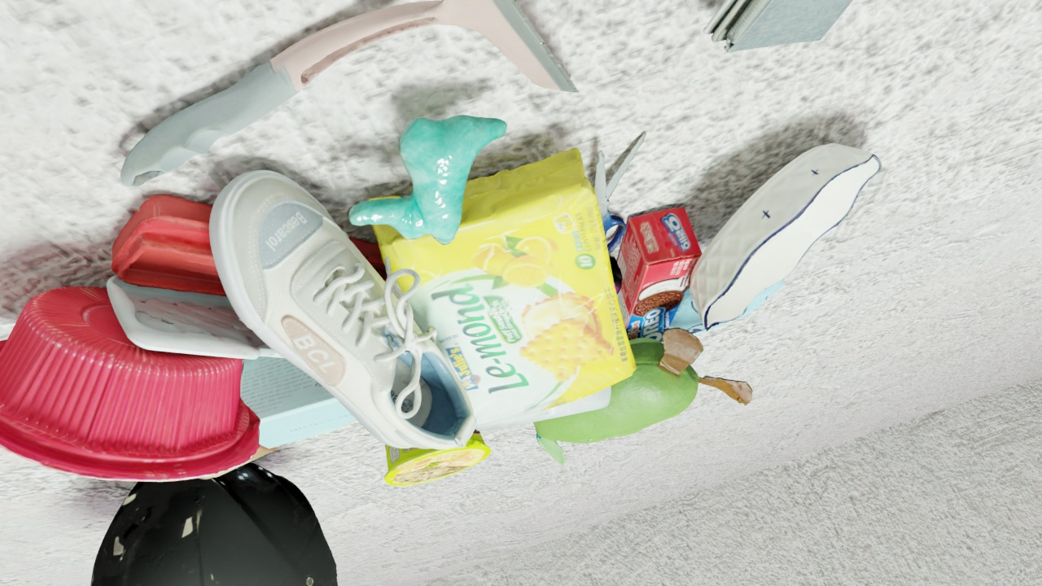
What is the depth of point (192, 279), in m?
0.488
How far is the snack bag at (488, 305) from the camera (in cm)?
59.3
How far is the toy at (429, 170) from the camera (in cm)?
46.5
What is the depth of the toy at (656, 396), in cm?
80.2
